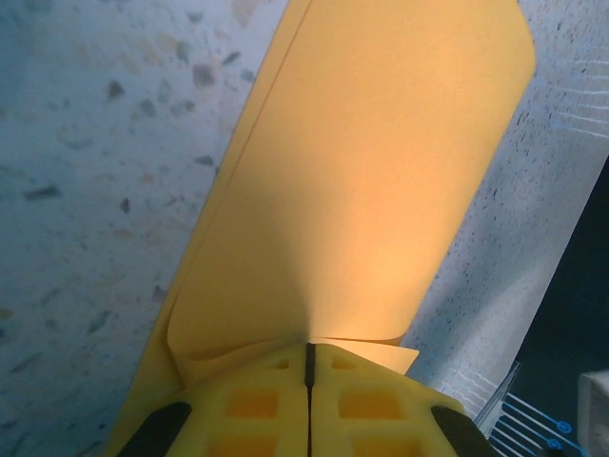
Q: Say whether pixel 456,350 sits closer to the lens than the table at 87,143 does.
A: No.
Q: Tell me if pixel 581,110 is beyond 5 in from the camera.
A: Yes.
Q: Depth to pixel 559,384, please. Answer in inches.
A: I'd estimate 22.8 in.
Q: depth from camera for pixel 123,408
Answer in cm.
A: I'd say 6.0 cm.
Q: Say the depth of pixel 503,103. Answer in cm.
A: Roughly 12.5 cm from the viewpoint.
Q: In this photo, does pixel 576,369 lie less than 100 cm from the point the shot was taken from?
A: Yes.
